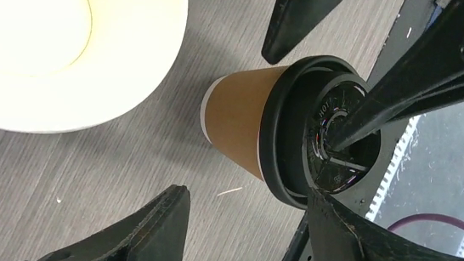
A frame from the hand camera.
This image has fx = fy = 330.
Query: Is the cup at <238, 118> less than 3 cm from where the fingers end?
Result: No.
